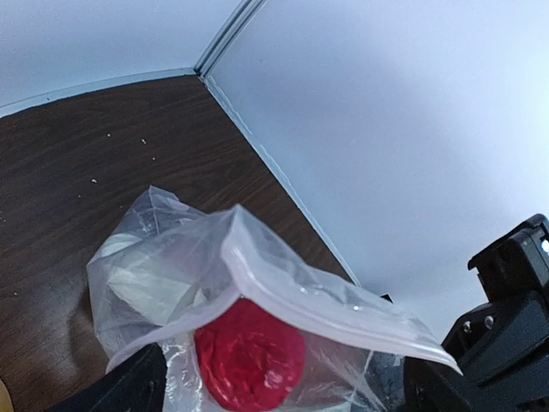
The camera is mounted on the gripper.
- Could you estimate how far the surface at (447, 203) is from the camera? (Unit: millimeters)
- About 493 mm
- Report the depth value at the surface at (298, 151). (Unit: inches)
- About 23.7 in
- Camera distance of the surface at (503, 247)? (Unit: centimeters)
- About 10.0 cm
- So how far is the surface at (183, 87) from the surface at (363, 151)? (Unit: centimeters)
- About 38.6 cm
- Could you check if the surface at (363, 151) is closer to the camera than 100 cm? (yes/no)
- Yes
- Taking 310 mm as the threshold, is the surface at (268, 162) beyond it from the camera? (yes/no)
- Yes
